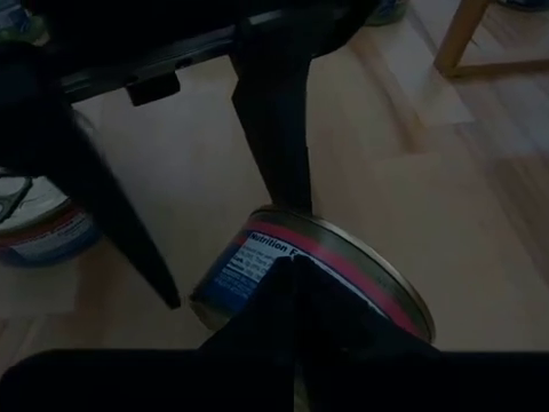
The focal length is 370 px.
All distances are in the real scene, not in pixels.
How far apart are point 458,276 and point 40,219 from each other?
0.215m

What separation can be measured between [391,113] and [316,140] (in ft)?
0.212

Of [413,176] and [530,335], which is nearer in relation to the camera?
[530,335]

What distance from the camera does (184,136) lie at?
254mm

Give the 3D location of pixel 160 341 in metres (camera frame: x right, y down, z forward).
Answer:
(-0.055, 0.066, 0.178)

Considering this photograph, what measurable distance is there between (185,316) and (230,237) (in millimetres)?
50

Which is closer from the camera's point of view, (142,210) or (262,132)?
(262,132)

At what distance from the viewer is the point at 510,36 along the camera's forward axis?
0.346 meters

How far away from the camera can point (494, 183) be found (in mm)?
246

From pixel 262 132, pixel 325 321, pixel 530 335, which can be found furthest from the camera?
pixel 530 335

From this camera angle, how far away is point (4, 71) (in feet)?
0.328

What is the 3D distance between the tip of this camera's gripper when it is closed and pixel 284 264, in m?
0.012

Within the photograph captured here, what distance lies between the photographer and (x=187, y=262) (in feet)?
0.662

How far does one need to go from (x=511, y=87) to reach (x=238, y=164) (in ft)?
0.759

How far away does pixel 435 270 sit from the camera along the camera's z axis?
20.8 cm

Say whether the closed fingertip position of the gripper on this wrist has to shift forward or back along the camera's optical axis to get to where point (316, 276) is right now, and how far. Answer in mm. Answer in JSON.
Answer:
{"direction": "back", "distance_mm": 19}

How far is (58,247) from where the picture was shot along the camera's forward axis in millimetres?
185

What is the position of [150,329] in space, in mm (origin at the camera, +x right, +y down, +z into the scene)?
(-61, 61, 181)

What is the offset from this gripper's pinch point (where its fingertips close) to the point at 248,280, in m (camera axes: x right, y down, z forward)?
(-0.015, 0.004, 0.005)

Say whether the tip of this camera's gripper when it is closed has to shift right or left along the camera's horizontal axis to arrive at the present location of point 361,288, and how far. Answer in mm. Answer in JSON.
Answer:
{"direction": "right", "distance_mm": 19}

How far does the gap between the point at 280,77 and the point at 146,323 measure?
0.437 feet

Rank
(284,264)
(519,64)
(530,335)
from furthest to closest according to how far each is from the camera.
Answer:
1. (519,64)
2. (530,335)
3. (284,264)

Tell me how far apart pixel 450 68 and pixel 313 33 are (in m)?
0.225

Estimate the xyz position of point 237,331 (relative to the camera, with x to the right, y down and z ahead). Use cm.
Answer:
(-0.6, 2.1, 6.3)

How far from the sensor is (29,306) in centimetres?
18.3

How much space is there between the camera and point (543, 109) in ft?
0.953

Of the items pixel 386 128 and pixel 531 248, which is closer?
pixel 531 248
